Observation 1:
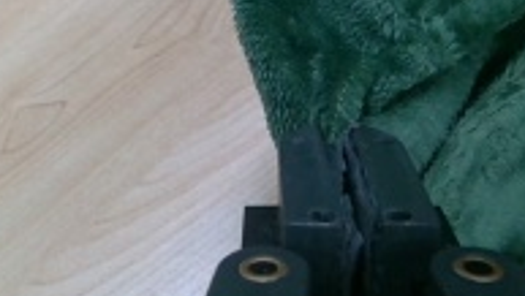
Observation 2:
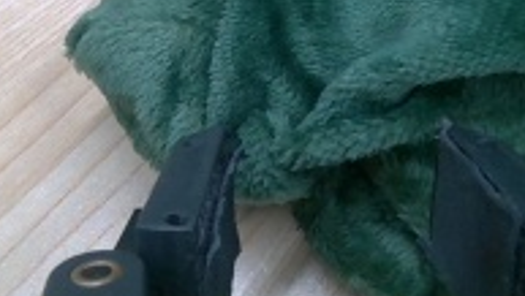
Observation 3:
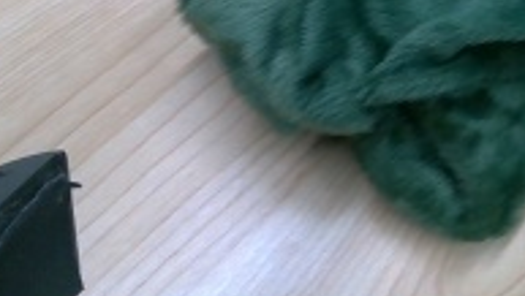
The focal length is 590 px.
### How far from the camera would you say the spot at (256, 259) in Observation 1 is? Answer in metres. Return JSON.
{"value_m": 0.075}

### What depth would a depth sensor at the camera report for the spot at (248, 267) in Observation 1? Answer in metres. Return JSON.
{"value_m": 0.074}

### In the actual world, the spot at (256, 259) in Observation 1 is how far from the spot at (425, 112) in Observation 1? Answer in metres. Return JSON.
{"value_m": 0.060}

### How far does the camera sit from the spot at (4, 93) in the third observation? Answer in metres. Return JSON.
{"value_m": 0.200}

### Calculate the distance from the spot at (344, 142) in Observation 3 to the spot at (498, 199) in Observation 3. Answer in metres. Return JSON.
{"value_m": 0.051}

